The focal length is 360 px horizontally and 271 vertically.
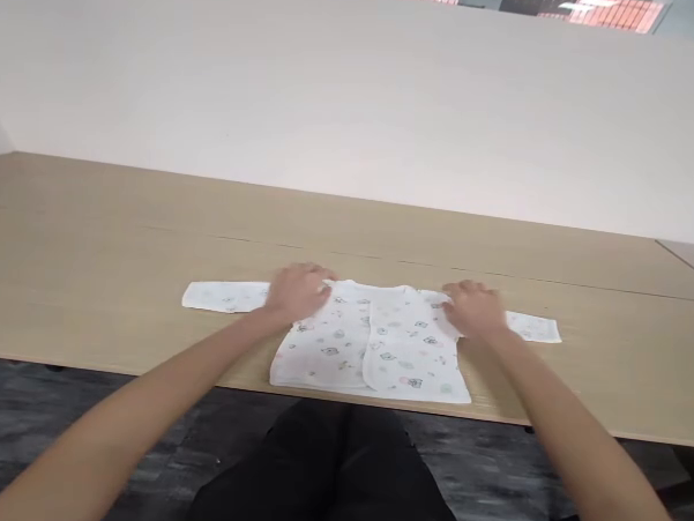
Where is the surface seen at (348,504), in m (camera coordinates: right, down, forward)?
(-0.001, 0.421, 0.407)

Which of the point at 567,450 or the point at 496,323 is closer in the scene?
the point at 567,450

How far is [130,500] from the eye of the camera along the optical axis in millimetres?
778

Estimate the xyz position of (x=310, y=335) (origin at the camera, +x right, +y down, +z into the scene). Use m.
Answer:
(-0.051, 0.137, 0.478)

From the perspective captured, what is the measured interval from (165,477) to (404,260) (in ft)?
3.069

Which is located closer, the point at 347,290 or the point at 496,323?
the point at 496,323

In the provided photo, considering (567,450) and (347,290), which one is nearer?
(567,450)

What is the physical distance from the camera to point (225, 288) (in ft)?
1.839

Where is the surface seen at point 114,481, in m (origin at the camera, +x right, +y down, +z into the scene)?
(-0.155, 0.193, 0.217)

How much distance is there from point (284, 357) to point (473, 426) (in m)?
1.002

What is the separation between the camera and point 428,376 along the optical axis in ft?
1.374

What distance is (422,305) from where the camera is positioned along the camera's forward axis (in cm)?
56.8

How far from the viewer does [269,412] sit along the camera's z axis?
1015 millimetres

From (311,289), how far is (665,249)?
1.090m

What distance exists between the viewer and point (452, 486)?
0.894 meters

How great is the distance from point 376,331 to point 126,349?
12.63 inches

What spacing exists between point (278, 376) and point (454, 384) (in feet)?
0.702

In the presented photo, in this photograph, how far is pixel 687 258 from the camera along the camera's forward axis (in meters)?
0.949

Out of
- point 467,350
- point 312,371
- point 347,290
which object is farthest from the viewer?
point 347,290

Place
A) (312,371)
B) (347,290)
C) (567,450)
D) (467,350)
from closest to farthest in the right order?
(567,450) → (312,371) → (467,350) → (347,290)

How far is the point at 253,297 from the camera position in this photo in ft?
1.797

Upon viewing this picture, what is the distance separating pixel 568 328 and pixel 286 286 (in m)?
0.455

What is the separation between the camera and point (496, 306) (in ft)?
1.462
